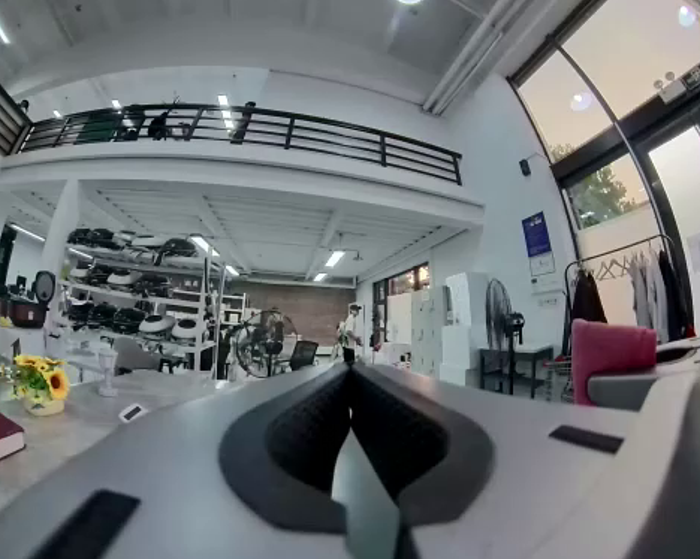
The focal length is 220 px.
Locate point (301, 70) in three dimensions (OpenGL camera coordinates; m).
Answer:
(-0.807, 3.440, -2.781)

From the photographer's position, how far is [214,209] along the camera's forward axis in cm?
304.0

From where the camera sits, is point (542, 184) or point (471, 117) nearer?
point (542, 184)

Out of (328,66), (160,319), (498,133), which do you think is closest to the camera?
(160,319)

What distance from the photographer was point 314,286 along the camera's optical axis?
5842 millimetres

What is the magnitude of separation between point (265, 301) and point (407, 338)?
351.3cm

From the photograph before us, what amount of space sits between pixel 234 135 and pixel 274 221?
1.49m

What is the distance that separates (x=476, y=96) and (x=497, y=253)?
104.92 inches

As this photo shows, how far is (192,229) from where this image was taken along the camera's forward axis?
3.73 m

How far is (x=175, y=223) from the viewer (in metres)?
3.46

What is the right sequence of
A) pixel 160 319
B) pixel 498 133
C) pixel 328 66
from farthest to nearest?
pixel 328 66
pixel 498 133
pixel 160 319

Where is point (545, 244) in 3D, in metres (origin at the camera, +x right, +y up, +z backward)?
(2.133, 0.333, -2.001)

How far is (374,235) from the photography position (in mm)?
4176

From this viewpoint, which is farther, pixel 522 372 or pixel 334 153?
pixel 334 153

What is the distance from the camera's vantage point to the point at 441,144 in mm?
3357

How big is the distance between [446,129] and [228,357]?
203.97 inches

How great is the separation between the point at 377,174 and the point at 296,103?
187.2 centimetres

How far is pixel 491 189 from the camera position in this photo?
2.69 metres

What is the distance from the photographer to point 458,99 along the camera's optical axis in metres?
3.11

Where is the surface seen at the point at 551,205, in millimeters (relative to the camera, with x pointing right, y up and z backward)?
(2204, 750, -1900)

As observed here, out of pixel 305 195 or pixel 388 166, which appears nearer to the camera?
pixel 305 195

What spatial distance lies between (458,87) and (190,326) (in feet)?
16.90

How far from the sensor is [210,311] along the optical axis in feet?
6.89
